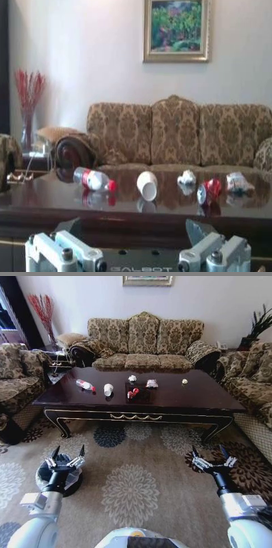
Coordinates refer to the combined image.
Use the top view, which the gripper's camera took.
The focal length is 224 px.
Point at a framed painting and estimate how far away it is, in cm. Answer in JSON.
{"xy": [177, 26], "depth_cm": 285.9}
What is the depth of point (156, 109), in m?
2.682
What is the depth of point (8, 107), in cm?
311.4
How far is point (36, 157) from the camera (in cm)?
219.5
